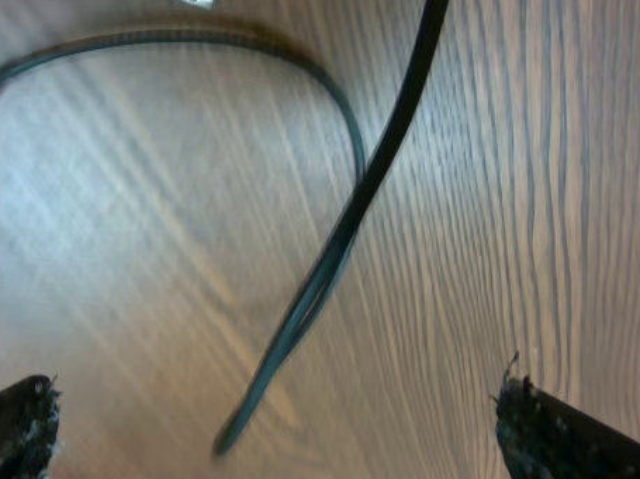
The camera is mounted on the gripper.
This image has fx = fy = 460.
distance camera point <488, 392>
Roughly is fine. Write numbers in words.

Twenty-seven centimetres

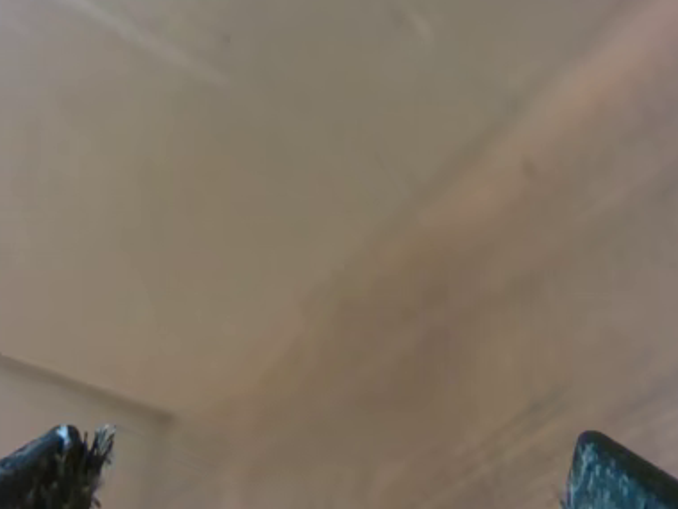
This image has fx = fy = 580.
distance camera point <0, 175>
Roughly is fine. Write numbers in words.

Sixty centimetres

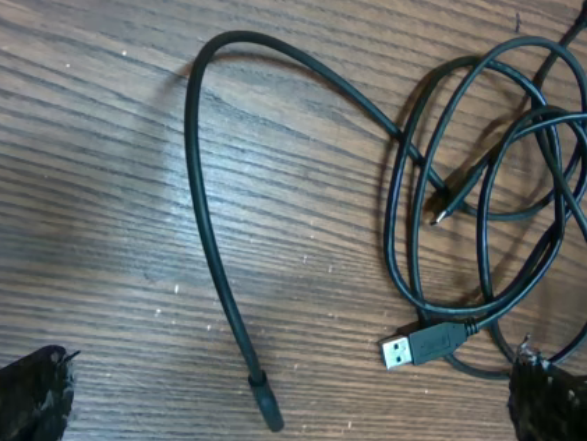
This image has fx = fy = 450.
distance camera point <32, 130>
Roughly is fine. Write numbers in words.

Fifteen centimetres

